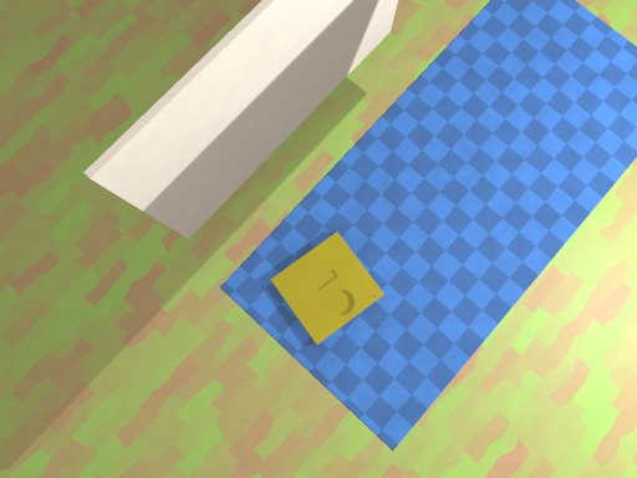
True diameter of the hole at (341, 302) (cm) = 5
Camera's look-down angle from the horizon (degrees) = 80
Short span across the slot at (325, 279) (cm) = 2
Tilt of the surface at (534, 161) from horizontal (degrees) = 0
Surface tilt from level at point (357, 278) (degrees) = 0
